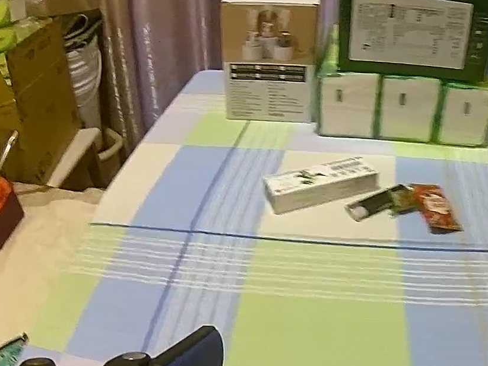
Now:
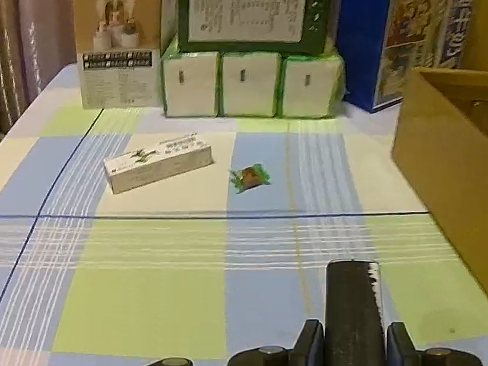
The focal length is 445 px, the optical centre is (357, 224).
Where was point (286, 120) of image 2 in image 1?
[441, 146]
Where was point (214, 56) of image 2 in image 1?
[374, 77]
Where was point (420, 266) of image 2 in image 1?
out of view
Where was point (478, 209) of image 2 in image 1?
out of view
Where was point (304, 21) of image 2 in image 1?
[467, 49]
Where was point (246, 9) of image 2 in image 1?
[409, 32]
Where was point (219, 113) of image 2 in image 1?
[375, 135]
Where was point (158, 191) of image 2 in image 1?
[323, 215]
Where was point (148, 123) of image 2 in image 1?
[301, 140]
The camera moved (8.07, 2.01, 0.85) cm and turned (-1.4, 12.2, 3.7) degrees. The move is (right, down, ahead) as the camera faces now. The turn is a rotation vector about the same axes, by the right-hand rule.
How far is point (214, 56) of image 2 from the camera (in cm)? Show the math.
In image 1: (374, 77)
Lens distortion: too large to triangulate
Depth by eye ≈ 53.9 cm
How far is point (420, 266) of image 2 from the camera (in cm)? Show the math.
In image 1: out of view, so can't triangulate
Depth by eye ≈ 43.5 cm
